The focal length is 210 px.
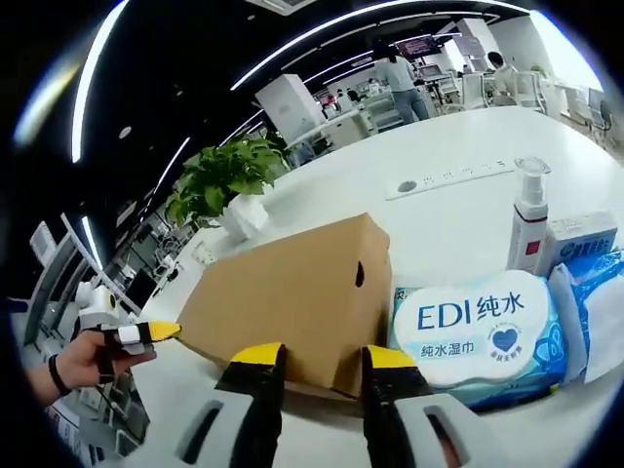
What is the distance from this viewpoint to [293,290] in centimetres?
14.8

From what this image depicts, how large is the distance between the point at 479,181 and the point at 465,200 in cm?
6.3

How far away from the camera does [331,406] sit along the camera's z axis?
15.5 centimetres

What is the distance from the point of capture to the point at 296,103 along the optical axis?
13.389ft

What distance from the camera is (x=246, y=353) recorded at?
0.093 metres

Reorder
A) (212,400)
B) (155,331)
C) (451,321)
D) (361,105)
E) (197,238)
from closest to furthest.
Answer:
(212,400), (451,321), (155,331), (197,238), (361,105)

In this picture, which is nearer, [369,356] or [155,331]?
[369,356]

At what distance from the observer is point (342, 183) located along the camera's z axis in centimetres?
53.4

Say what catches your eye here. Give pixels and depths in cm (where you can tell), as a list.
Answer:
- box (292, 292): 14.6 cm
- plant (224, 180): 48.0 cm
- small white carton (582, 239)
- pump bottle (529, 215)

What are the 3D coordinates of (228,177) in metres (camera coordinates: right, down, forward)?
(-0.255, -0.196, 0.485)

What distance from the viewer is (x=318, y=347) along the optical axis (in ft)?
0.348

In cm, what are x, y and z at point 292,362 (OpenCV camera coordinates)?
(-1.8, 6.5, 10.6)

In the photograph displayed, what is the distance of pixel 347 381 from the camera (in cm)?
9.5

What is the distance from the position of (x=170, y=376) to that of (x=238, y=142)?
2.046 ft

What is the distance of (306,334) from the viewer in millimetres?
116

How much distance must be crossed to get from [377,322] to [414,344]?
0.032 m

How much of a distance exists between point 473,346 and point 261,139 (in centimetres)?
64.2

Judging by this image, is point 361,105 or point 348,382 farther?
point 361,105
